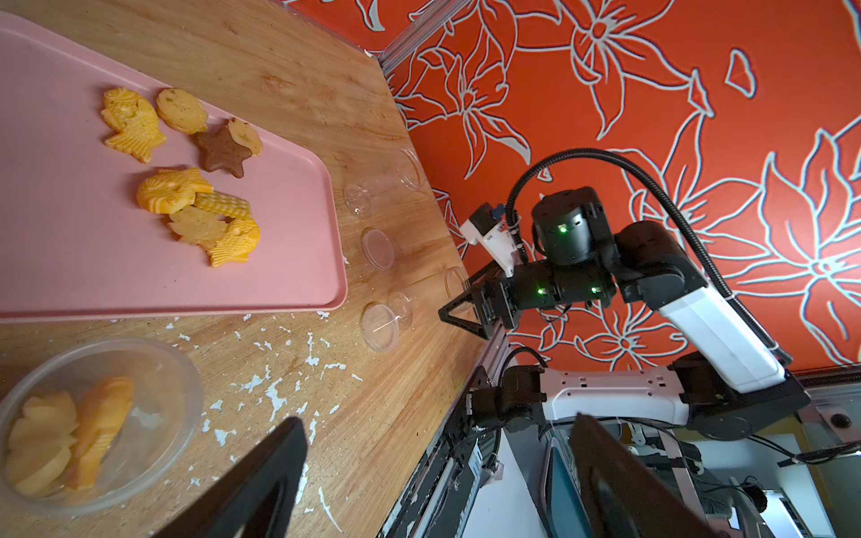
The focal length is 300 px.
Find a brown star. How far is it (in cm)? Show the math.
Location: (225, 155)
Edges: (216, 169), (225, 128)
Size in the image = sqrt((225 - 216)^2 + (169 - 128)^2) = 42 px
True size: about 4.6 cm
Depth = focal length * true size / size in the image = 300 * 4.6 / 42 = 32.9 cm
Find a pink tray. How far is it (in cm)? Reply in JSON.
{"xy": [94, 258], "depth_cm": 22.5}
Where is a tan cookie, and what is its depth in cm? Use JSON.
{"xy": [184, 114], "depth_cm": 30.0}
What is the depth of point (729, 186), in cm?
59.3
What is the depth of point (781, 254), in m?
0.585
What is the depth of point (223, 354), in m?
0.275
